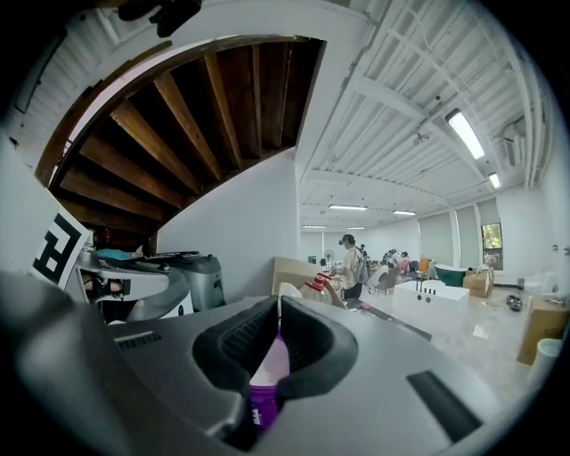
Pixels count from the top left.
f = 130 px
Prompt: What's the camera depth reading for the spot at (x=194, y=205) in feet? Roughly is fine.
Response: Its depth is about 4 feet.

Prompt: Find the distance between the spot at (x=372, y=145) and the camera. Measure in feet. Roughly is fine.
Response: Approximately 5 feet.

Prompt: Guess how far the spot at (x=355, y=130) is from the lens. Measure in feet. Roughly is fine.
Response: Around 4 feet.

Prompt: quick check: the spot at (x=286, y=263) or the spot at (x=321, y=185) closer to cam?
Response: Looks like the spot at (x=286, y=263).

